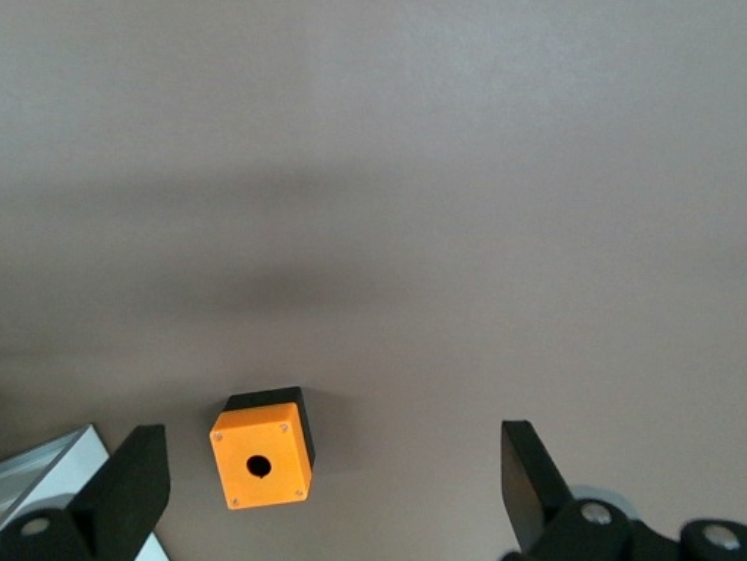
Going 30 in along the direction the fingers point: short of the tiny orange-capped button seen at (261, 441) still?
No
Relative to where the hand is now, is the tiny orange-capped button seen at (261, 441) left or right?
Left
